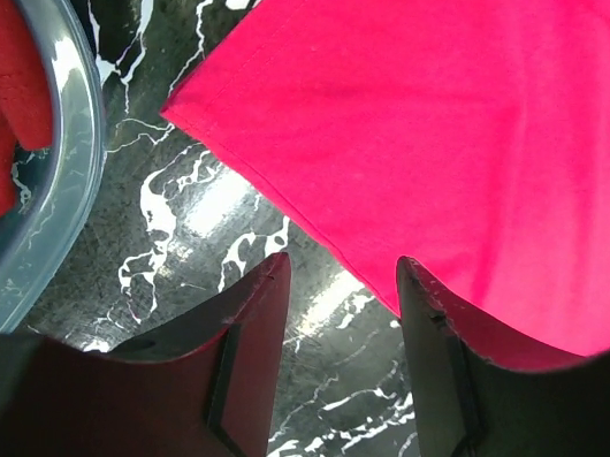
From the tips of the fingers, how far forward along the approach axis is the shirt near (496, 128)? 11.4 cm.
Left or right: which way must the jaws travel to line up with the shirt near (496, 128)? Right.
